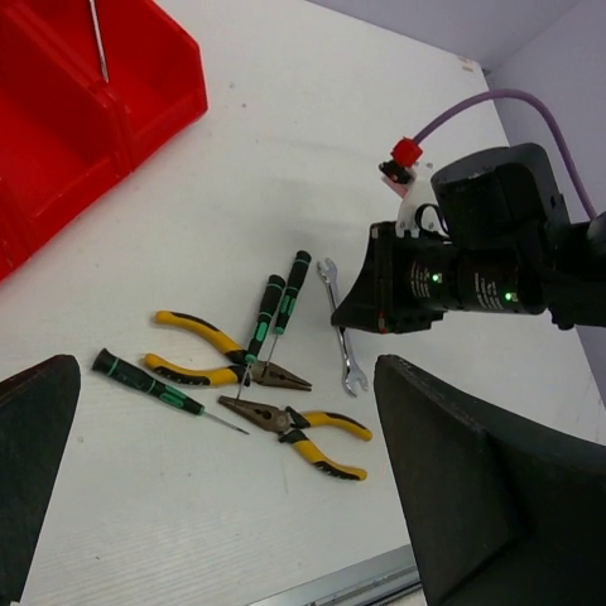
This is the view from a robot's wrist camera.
<question>With the pliers near (270, 375) as the reference, is the screwdriver near (107, 365) to its left or right in the image?</question>
<answer>left</answer>
<question>I need the wrench near (351, 373) at the screwdriver near (107, 365). Do I move it left or right in the picture?</question>
<answer>left</answer>
